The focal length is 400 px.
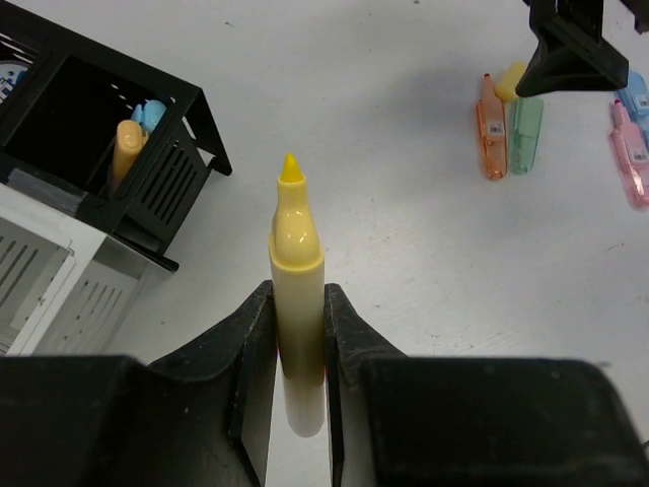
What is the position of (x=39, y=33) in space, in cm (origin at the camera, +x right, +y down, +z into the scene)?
(-17.9, -13.7, 25.4)

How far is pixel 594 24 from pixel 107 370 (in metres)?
0.320

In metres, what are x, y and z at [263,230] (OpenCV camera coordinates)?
(-0.049, -0.015, 0.366)

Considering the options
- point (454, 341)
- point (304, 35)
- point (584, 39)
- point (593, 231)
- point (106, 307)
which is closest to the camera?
point (584, 39)

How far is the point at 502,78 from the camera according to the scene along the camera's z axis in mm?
403

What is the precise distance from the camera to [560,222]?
38.2 centimetres

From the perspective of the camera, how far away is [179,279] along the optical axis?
352 millimetres

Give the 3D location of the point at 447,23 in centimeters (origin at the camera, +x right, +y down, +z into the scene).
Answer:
(14.3, -24.3, 43.0)

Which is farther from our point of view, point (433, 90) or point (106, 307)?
point (433, 90)

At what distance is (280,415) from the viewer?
0.097 meters

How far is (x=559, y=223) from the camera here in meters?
0.382

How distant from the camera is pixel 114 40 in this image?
15.92 inches

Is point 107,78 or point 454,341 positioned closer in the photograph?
point 107,78

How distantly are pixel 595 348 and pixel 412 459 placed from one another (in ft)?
1.359

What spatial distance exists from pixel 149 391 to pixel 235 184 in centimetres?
35.3

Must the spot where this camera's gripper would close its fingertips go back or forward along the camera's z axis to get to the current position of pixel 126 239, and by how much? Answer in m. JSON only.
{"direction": "forward", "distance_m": 0.105}

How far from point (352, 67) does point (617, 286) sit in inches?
13.16

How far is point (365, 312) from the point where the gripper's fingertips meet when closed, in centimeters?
21.3

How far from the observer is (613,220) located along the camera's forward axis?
1.265 ft

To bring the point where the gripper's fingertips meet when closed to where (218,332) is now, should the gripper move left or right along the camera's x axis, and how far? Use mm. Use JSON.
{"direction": "left", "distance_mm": 18}

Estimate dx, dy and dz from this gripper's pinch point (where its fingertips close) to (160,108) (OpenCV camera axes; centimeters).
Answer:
(-9.3, -10.5, 10.1)

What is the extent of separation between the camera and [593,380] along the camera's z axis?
3.5cm

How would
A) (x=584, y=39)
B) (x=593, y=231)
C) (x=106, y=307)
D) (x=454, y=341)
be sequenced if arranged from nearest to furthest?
(x=584, y=39)
(x=106, y=307)
(x=454, y=341)
(x=593, y=231)

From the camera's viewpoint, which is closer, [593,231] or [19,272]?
[19,272]

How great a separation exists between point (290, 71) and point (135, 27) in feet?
0.553

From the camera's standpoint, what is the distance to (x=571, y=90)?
30.7cm

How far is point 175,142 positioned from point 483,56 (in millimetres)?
339
